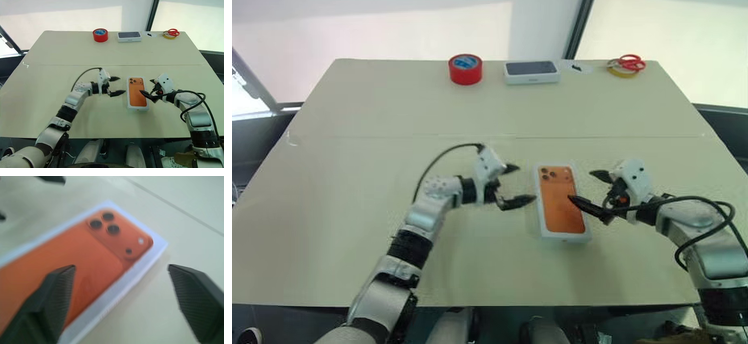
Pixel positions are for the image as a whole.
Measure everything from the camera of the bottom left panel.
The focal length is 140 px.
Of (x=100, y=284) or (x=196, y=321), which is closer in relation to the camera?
(x=196, y=321)

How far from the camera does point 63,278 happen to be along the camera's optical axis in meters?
0.077

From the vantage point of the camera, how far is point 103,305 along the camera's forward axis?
0.373 ft

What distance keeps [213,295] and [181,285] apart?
0.024m

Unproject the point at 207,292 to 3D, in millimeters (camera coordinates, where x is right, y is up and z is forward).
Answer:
(45, -15, 63)

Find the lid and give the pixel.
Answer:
(87, 263)

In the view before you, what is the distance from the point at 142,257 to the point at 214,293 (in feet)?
0.280

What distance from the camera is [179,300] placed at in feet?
0.280

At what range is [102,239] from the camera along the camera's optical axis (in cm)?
14.9

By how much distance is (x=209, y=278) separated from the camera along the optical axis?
2.78 inches

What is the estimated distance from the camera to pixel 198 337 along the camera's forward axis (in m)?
0.068

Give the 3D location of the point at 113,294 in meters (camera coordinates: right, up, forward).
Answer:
(0.003, -0.030, 0.120)

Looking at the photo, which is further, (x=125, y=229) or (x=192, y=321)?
(x=125, y=229)

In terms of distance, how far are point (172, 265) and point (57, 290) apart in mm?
77

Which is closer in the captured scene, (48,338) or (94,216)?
(48,338)

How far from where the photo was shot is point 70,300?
0.290 ft

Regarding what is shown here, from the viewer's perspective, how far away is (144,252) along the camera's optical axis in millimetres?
148

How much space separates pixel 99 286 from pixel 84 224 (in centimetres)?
7.8
